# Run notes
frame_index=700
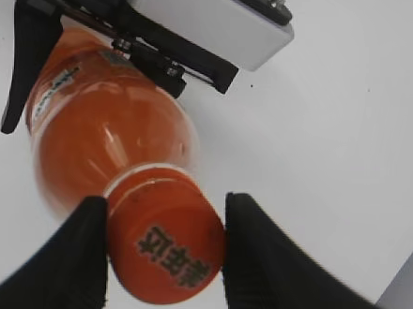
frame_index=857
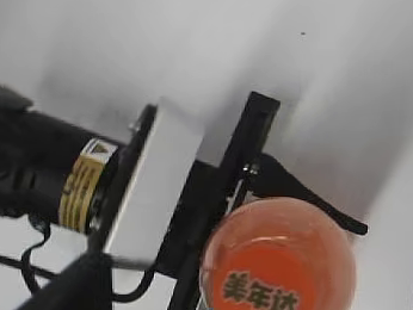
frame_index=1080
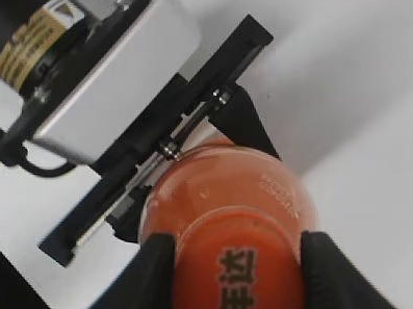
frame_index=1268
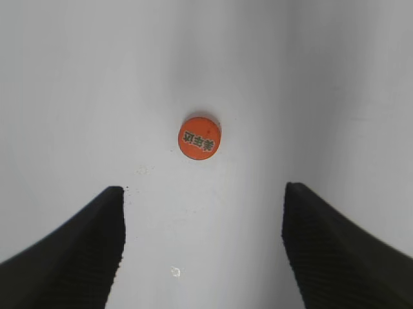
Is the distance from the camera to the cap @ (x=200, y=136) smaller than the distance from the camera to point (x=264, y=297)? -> Yes.
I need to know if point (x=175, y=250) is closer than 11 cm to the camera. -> No.
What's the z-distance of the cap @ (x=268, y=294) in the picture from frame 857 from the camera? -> About 16.2 cm.
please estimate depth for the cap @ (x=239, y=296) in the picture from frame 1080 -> It's about 10.2 cm away.
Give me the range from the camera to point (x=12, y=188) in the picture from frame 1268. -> Maybe 24.1 cm.
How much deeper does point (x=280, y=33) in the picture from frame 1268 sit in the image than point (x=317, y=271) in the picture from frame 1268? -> 11.2 cm farther.
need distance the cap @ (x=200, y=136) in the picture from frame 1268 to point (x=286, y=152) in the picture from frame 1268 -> About 6.1 cm, straight-line.
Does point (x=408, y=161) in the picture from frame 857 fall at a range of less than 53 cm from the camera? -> Yes.
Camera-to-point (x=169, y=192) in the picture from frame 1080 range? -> Around 15.5 cm.
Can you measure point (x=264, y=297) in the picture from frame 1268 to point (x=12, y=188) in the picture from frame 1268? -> It comes to 21.1 cm.
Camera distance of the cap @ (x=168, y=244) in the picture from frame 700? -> That's 11.1 cm.
